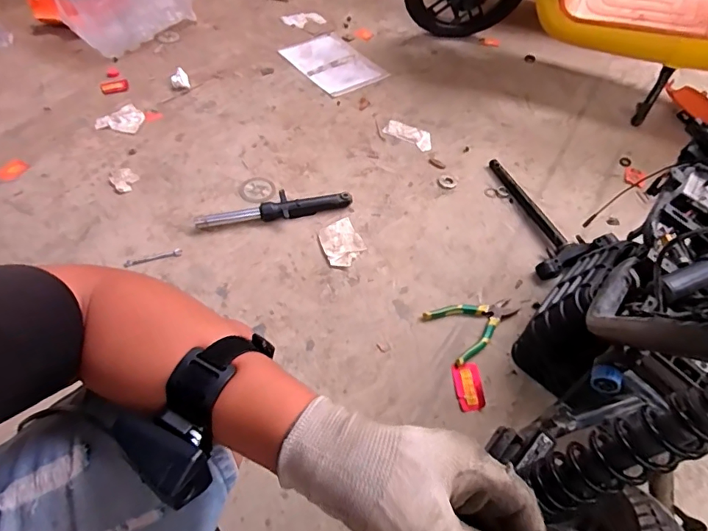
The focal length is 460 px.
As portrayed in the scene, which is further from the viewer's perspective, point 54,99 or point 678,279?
point 54,99

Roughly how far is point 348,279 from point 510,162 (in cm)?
64.0

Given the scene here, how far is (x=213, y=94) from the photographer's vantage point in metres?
1.401

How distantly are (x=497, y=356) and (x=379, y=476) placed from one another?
73.2 centimetres

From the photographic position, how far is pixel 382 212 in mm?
1148

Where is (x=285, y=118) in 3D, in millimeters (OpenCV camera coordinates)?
(-204, -437, 1360)

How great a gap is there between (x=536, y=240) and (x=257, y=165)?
741mm

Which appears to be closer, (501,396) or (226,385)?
(226,385)

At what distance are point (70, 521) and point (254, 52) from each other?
1.551 m

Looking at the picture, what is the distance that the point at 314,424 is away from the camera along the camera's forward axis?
26.9 cm

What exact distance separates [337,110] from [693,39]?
1.040 m

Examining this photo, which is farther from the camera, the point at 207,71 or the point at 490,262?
the point at 207,71

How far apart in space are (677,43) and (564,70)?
14.61 inches

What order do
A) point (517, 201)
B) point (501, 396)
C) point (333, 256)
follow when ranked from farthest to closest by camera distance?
point (517, 201), point (333, 256), point (501, 396)

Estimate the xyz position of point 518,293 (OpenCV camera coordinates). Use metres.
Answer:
(0.365, 0.063, 1.020)

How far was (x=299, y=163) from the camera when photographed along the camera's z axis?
4.038 feet

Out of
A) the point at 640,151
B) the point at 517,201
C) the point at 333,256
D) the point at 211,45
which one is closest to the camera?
the point at 333,256

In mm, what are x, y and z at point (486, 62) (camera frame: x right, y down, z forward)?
(483, -742, 1678)

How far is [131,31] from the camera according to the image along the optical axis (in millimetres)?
1548

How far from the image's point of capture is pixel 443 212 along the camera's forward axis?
117.2cm

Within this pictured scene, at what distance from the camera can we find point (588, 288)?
77.2 cm

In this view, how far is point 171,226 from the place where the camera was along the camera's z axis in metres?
1.074

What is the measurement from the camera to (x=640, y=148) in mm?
1400
